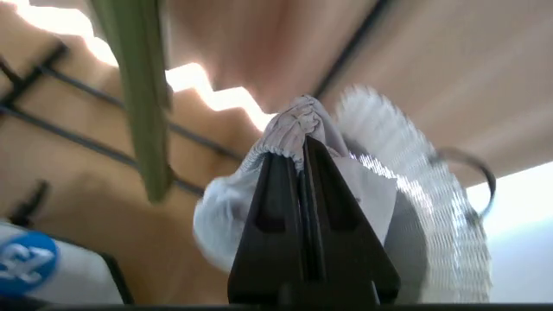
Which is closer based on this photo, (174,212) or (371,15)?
(371,15)

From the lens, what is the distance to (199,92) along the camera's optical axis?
924 millimetres

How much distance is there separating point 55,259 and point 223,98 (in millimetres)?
611

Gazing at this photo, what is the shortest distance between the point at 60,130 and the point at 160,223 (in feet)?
1.17

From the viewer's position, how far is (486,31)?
52.3cm

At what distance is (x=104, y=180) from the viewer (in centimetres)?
74.2

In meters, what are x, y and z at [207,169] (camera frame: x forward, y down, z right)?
(0.856, 0.038, -0.206)

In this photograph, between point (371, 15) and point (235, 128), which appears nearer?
point (371, 15)

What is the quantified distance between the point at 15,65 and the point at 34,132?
0.20 m

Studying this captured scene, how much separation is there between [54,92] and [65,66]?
86 millimetres

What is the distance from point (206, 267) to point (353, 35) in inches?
26.88

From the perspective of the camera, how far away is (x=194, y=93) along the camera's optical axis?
3.015 feet

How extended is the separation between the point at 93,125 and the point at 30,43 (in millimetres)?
297

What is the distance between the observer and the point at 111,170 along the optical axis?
2.475ft

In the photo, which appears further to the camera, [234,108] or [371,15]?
[234,108]

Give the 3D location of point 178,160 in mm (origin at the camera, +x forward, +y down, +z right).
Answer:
(840, 8, -290)

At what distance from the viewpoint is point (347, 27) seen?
57.7cm

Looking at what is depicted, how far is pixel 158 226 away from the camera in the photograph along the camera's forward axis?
759 millimetres

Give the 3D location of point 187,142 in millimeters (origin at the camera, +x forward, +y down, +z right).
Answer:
(862, -47, -271)

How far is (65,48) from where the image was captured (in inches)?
30.92

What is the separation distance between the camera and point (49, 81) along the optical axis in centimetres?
74.7
